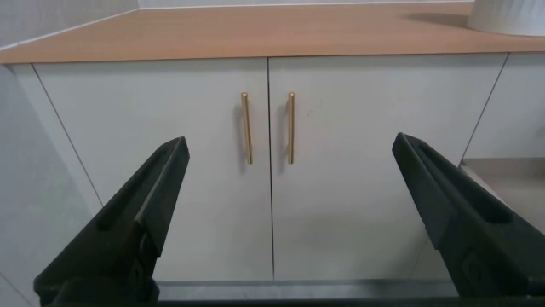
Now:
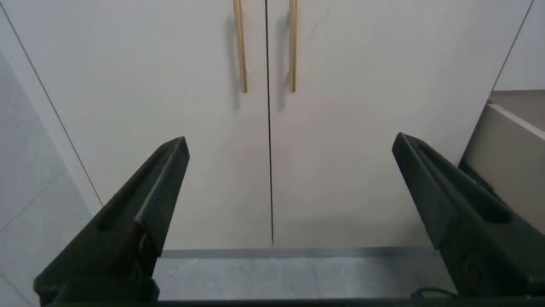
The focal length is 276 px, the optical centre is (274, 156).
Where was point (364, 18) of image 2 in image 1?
[352, 106]
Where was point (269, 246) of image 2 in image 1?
[269, 277]
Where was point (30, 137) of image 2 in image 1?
[64, 197]
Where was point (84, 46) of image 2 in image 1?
[113, 126]
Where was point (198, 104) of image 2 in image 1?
[210, 169]
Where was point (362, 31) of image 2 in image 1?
[350, 115]
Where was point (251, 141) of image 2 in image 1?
[255, 196]
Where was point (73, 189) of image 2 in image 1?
hidden
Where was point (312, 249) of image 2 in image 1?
[309, 279]
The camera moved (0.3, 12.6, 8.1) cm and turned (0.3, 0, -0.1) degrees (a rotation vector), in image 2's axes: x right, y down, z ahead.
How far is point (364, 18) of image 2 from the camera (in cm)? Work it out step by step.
Same point in image 1: (352, 106)
Lens distortion: small
With the camera's turn undone = (352, 106) rotated by (-0.3, 0, 0.1) degrees = (352, 108)
Shift in y = 108 - 18 = 90 px
Pixels from centre = 108 - 156 = -48 px
Depth = (focal length · move down - pixels from centre · move ahead) / shift = (276 · 12.6 - (-48) · 8.1) / 90 = (3477.6 - (-388.8)) / 90 = 3866.4 / 90 = 43.0 cm
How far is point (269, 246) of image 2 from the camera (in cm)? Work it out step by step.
Same point in image 1: (269, 277)
Lens distortion: small
With the camera's turn undone = (269, 277) rotated by (-0.3, 0, 0.1) degrees = (269, 279)
Shift in y = 279 - 246 = 33 px
Pixels from centre = 279 - 156 = 123 px
Depth = (focal length · move down - pixels from centre · move ahead) / shift = (276 · 12.6 - 123 · 8.1) / 33 = (3477.6 - 996.3) / 33 = 2481.3 / 33 = 75.2 cm
